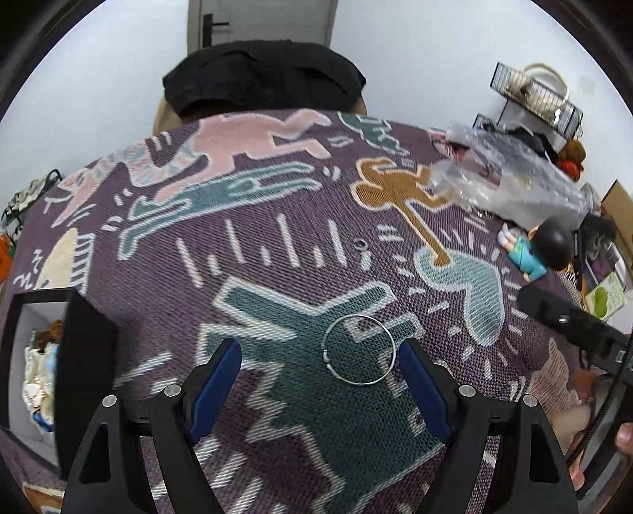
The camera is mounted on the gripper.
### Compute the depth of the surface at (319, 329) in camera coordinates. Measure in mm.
The surface at (319, 329) sits about 161 mm away.

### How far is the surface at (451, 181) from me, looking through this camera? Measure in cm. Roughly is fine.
The depth is 25 cm.

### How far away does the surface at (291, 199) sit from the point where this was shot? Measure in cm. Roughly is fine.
The surface at (291, 199) sits about 23 cm away.

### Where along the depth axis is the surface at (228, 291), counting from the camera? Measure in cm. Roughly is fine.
17 cm or so.

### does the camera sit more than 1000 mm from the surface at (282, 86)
Nope

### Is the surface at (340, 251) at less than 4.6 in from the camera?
Nope

